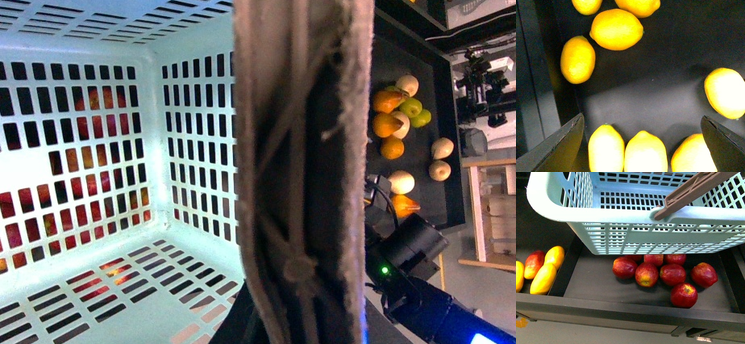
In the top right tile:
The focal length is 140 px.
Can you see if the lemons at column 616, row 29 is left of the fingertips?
yes
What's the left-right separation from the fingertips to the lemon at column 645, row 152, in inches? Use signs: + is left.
-0.5
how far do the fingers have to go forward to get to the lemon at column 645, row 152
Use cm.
4.6
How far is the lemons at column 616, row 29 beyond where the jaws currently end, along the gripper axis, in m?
0.162
